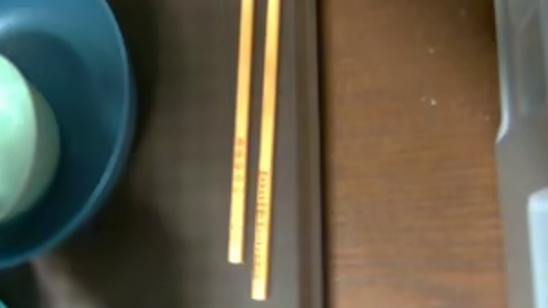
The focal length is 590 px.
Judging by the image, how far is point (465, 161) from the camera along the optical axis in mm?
328

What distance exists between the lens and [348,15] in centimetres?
35.5

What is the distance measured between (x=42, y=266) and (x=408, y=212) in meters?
0.229

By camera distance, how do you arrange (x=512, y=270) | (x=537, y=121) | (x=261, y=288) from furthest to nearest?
1. (x=261, y=288)
2. (x=512, y=270)
3. (x=537, y=121)

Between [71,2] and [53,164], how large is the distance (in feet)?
0.340

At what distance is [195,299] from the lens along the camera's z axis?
1.128 feet

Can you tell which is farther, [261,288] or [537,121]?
[261,288]

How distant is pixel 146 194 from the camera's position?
0.362 meters

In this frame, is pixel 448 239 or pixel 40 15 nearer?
pixel 448 239

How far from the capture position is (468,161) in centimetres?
32.8

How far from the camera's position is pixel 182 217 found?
0.354 m

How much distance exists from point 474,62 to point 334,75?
7.1 cm

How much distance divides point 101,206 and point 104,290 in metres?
0.053

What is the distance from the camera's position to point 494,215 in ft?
1.051

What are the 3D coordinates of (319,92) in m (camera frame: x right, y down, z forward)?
(0.024, -0.035, 0.351)

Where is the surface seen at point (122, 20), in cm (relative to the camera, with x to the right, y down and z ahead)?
(-10.0, -8.8, 38.5)

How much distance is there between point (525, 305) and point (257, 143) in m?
0.155

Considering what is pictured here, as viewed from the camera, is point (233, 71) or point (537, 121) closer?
point (537, 121)

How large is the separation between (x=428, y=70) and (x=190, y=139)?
0.452ft

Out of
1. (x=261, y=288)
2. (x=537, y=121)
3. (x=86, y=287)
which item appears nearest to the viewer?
(x=537, y=121)

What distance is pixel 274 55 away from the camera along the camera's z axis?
35.6 centimetres

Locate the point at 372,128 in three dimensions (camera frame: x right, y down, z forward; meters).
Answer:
(0.051, -0.013, 0.341)

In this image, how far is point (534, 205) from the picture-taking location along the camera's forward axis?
10.13 inches
